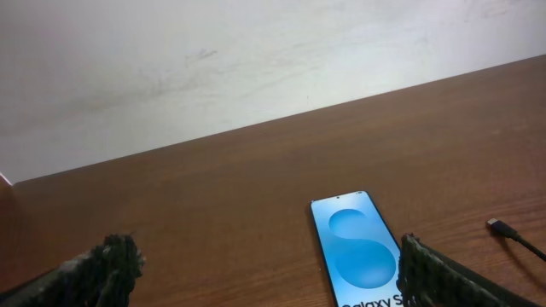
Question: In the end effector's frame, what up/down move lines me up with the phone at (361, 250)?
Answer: down 14.1 centimeters

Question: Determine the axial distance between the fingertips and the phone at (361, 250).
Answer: ~14.0 centimeters

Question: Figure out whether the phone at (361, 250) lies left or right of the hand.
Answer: right

